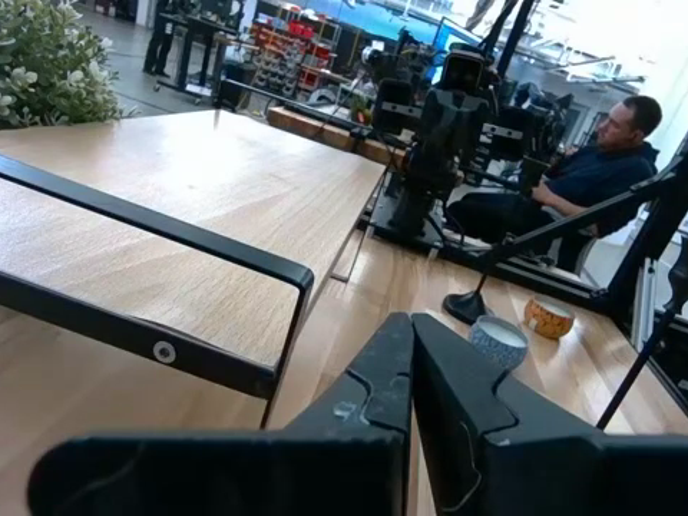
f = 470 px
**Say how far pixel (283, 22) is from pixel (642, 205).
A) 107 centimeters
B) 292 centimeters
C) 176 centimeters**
B

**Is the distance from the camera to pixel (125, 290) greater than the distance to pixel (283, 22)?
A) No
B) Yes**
A

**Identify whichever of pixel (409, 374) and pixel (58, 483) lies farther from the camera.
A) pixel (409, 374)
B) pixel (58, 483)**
A

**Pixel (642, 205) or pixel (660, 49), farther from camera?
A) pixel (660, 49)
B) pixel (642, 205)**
A

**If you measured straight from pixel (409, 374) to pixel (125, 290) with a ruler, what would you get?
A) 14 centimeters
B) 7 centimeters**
A

